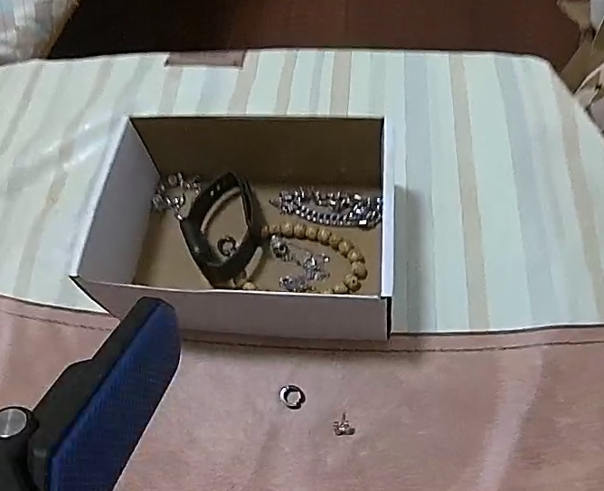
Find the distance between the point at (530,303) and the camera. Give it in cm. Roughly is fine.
Roughly 33 cm.
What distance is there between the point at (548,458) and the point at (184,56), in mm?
Just about 426 mm.
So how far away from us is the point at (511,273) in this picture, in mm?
I'd say 341 mm.
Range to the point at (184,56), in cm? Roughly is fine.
The camera is 47 cm from the point at (184,56).
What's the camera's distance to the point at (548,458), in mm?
Roughly 283 mm from the viewpoint.
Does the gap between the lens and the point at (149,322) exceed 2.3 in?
Yep
